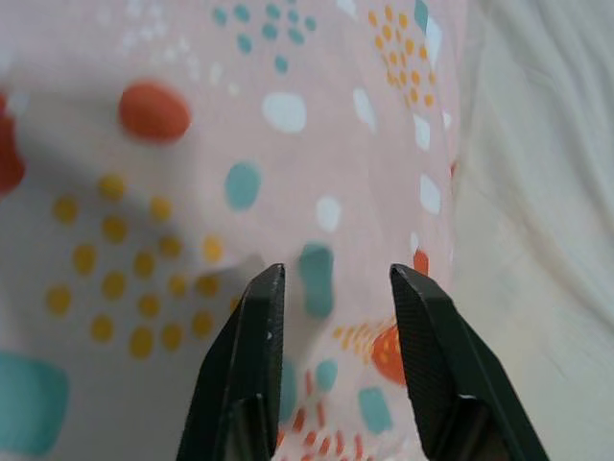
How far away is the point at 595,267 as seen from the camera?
0.284 m

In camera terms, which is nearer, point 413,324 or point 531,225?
point 413,324

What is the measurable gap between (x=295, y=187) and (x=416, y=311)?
66mm

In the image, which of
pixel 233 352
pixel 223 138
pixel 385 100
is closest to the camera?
pixel 233 352

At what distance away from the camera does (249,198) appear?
0.128 m

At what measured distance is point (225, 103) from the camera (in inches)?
4.96

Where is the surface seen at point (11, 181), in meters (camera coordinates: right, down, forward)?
(-0.074, -0.011, 0.097)

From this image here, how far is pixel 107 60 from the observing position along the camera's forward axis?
0.356 ft

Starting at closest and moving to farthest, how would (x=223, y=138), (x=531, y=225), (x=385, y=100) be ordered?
(x=223, y=138), (x=385, y=100), (x=531, y=225)

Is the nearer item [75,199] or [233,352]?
[233,352]

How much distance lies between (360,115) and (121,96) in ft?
0.301

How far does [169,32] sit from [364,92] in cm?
8.2

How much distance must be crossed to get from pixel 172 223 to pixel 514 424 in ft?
0.310

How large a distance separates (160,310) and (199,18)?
0.309ft

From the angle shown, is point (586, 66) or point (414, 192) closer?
point (414, 192)

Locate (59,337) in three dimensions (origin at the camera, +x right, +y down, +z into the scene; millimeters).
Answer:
(-63, 29, 98)

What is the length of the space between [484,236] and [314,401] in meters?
0.198

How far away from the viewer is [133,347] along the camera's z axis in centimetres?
10.6

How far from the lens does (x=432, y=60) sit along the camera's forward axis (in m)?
0.223

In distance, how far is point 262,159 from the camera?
132 millimetres

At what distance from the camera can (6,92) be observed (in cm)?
9.5

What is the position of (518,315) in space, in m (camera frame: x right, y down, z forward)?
(0.148, 0.063, 0.270)

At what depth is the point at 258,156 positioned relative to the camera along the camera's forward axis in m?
0.131
